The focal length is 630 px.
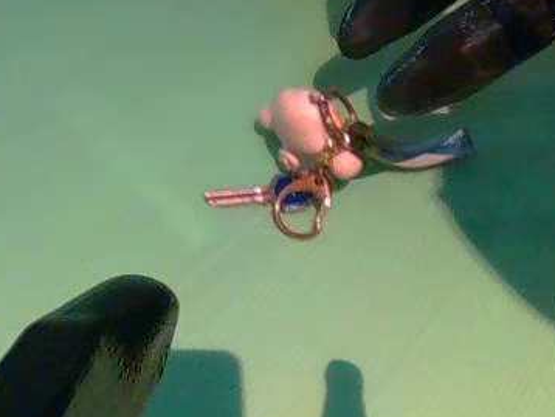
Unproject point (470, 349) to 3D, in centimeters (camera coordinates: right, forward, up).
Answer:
(7.6, 24.3, -5.6)

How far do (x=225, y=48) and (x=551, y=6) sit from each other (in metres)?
0.161

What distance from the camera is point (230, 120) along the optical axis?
0.292 meters

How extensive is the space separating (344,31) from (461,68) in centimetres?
7.3

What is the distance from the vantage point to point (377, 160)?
288mm

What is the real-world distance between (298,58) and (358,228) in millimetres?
101

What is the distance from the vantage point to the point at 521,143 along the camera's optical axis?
0.308 m

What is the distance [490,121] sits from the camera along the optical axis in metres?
0.313

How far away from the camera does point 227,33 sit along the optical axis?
324 mm

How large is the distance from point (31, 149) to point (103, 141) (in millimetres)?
29

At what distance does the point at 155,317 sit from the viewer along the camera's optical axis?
0.316ft

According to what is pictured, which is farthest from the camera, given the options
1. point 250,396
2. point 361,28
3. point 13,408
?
point 361,28

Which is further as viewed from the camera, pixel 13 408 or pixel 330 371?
pixel 330 371

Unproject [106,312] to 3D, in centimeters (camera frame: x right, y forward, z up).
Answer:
(-2.2, 8.3, -1.4)

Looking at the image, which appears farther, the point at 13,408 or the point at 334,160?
the point at 334,160

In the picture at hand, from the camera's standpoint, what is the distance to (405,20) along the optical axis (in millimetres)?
268

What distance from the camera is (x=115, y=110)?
0.286 meters

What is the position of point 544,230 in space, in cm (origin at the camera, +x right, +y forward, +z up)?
(12.1, 28.1, -1.0)

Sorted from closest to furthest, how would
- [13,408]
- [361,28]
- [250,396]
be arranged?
1. [13,408]
2. [250,396]
3. [361,28]

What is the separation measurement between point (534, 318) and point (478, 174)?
0.241ft

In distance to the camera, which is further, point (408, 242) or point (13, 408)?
point (408, 242)

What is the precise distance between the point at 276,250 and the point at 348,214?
0.120ft

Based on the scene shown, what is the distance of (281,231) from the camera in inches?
10.30
